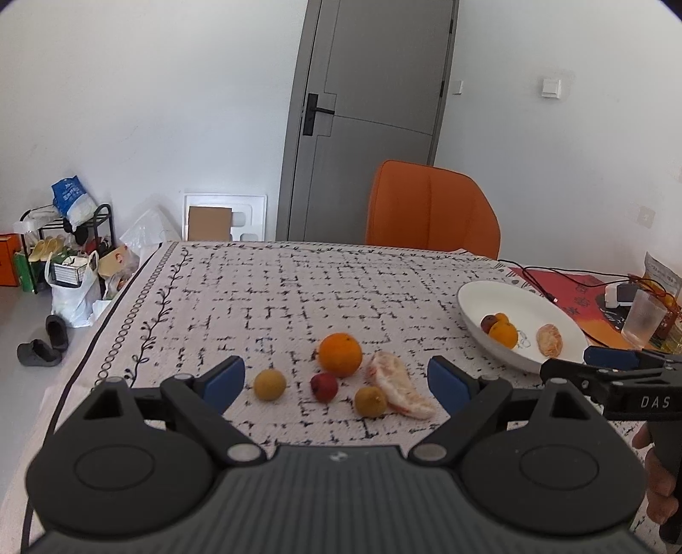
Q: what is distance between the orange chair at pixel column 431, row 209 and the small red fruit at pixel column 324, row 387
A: 78.0cm.
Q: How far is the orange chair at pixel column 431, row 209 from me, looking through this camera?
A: 90.8cm.
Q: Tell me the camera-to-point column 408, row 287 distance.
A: 46.4cm.
